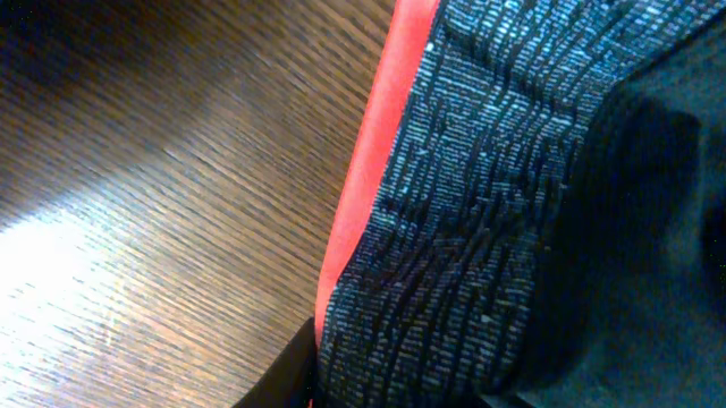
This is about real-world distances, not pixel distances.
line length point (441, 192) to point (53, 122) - 8.2 centimeters
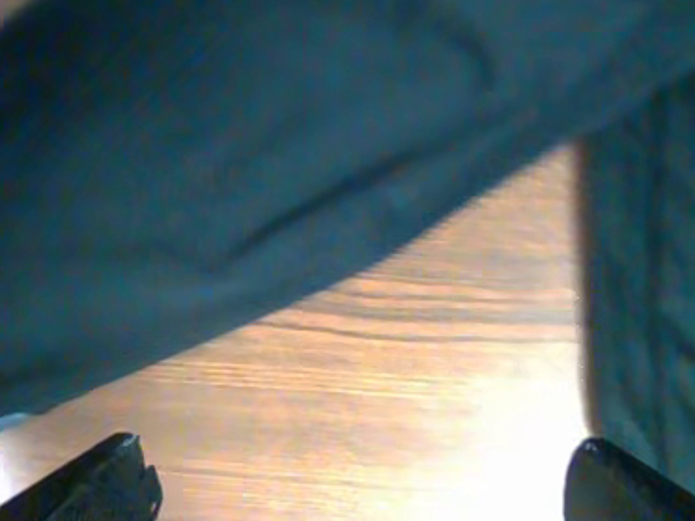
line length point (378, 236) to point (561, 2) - 13.6 centimeters
